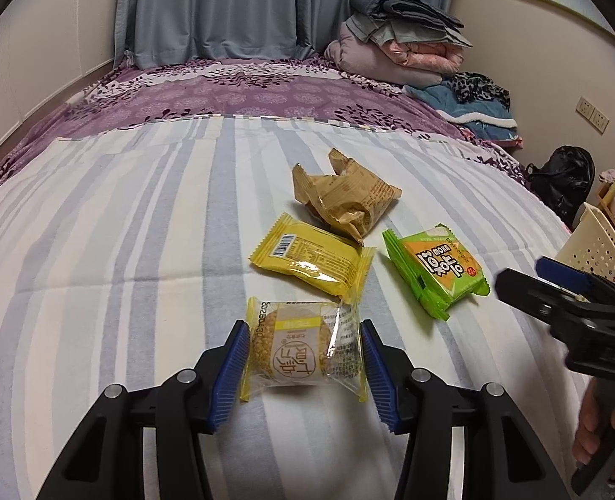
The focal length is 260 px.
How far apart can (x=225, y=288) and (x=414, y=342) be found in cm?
12.6

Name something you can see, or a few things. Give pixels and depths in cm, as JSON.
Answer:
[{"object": "round cookie", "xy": [300, 352], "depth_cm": 10.9}, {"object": "yellow packet", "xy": [311, 259], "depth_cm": 16.9}, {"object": "green cracker pack", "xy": [435, 267], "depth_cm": 16.3}, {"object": "crumpled brown bag", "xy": [342, 196], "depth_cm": 18.5}, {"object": "striped bedsheet", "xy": [93, 259], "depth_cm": 15.2}, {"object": "purple cover", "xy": [241, 94], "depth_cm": 64.3}]

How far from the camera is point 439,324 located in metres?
0.16

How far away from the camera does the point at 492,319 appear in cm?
16.9

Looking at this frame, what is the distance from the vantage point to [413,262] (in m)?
0.16

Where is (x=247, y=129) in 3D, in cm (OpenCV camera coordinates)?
(-12.0, -24.4, 47.6)

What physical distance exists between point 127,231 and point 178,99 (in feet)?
2.08

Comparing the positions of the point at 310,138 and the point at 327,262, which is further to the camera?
the point at 310,138

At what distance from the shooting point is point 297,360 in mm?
108

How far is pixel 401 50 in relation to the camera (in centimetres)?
89.8

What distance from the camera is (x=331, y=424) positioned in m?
0.11

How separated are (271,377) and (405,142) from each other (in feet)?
1.55

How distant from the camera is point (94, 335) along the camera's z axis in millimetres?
116

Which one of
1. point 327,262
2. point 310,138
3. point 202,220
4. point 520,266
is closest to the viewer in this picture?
point 327,262

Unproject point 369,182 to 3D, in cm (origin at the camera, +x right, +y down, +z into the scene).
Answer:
(5.1, -5.6, 20.5)

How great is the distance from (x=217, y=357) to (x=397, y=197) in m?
0.21

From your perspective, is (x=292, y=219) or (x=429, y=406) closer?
(x=429, y=406)

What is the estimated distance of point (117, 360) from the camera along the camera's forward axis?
0.11m
